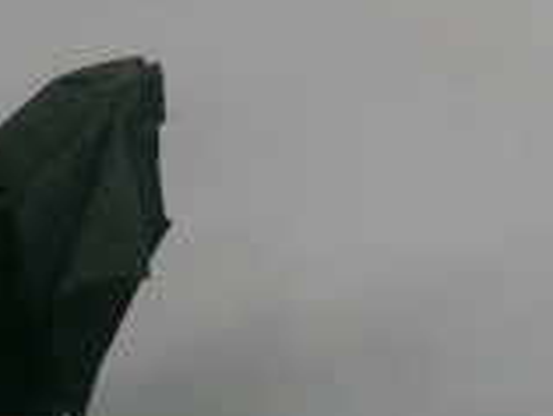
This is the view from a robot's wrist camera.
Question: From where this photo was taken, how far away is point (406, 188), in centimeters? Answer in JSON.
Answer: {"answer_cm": 21}

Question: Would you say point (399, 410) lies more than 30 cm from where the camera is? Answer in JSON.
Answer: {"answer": false}

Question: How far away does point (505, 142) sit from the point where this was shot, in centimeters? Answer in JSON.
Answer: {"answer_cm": 22}

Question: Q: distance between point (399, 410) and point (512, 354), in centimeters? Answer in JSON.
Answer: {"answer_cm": 3}

